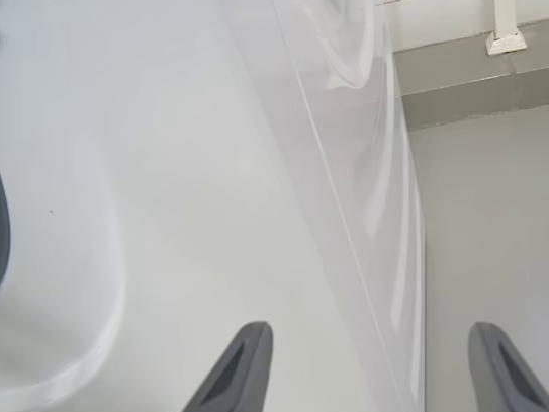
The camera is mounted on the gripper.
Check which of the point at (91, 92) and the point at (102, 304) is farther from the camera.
the point at (102, 304)
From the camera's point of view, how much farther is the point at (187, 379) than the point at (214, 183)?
3.3 inches
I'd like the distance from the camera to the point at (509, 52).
33.7 inches
